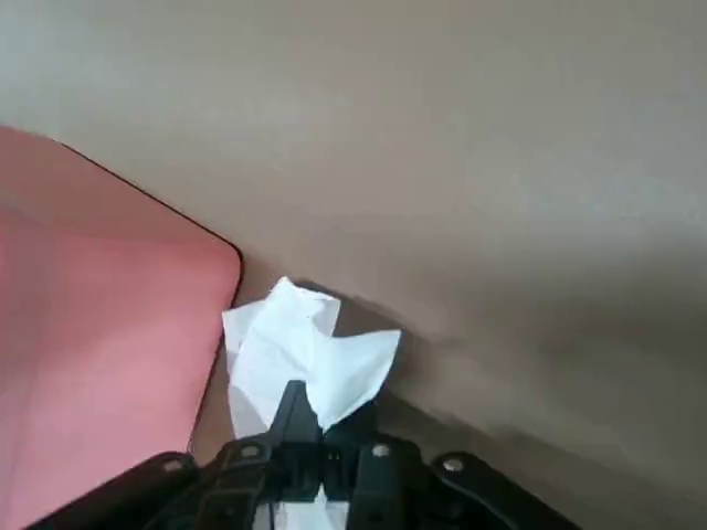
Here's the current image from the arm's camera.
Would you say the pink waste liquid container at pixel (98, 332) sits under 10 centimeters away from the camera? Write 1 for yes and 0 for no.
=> 0
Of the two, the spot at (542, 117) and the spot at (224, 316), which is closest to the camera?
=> The spot at (542, 117), it seems.
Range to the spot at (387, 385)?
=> Roughly 16.9 centimeters from the viewpoint.
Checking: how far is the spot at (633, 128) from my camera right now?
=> 12.5 centimeters from the camera.
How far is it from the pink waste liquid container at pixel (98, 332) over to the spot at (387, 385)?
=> It's about 10.9 centimeters.
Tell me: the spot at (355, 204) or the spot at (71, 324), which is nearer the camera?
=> the spot at (71, 324)
